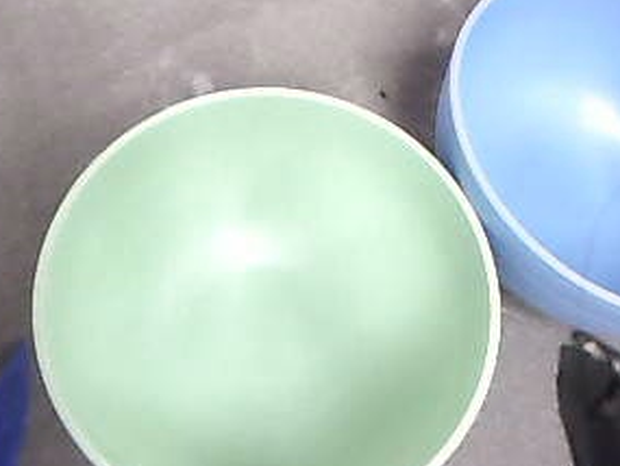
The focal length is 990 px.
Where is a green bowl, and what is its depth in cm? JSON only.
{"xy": [262, 310], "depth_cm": 39.9}
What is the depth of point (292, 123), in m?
0.37
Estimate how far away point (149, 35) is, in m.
0.46
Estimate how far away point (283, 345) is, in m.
0.39
